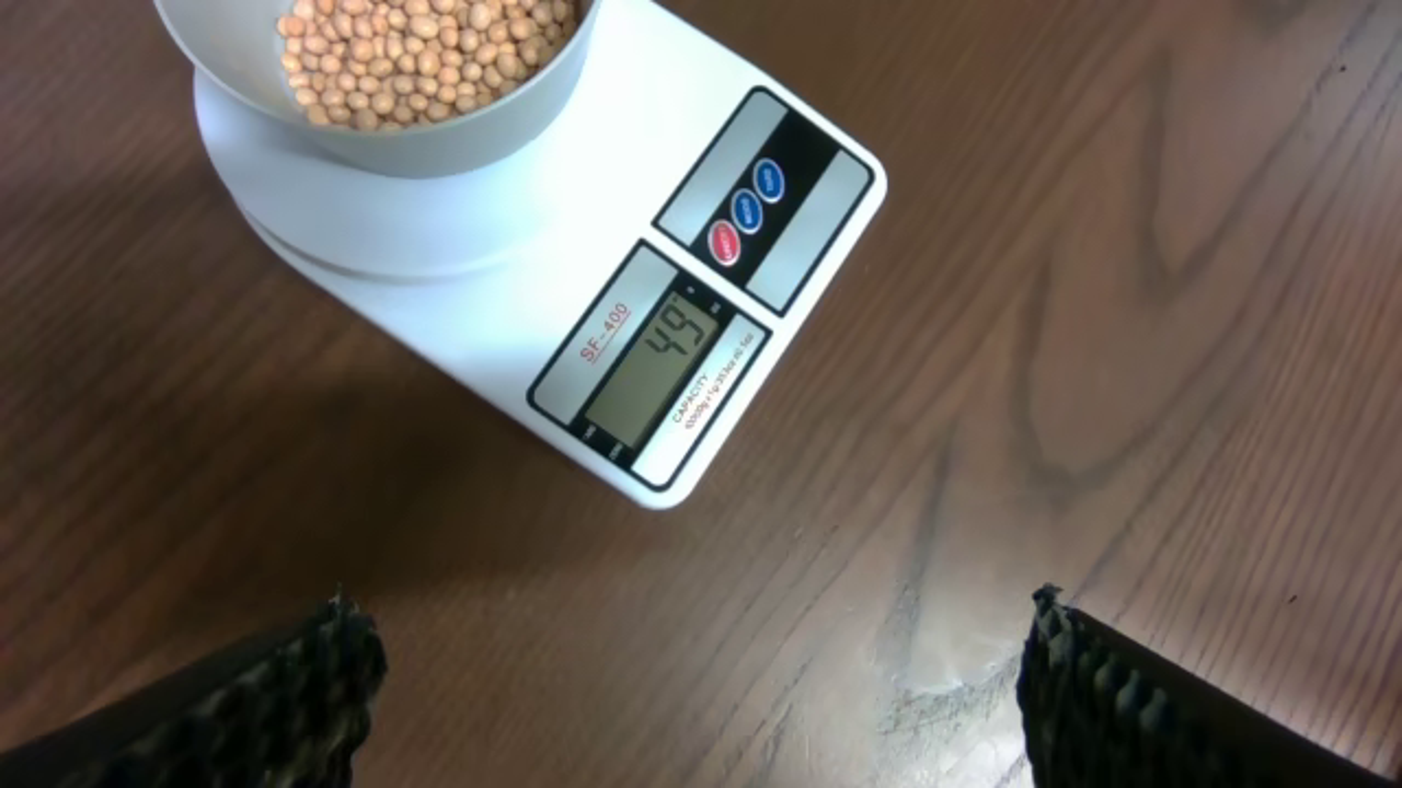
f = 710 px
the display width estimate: 1.9 cm
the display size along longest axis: 5.1 cm
